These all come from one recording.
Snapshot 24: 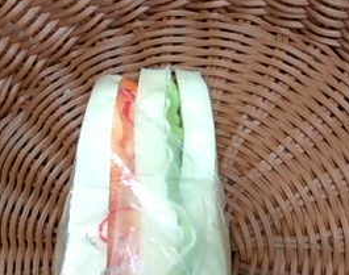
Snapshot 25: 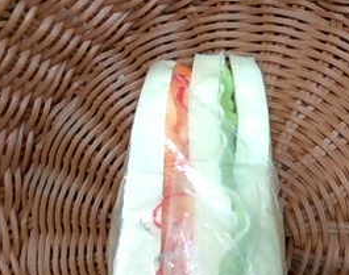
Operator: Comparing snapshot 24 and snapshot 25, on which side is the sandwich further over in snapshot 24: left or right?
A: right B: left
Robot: B
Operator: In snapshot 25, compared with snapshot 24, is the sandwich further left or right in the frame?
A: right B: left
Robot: A
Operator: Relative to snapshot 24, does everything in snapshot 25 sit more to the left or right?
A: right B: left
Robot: A
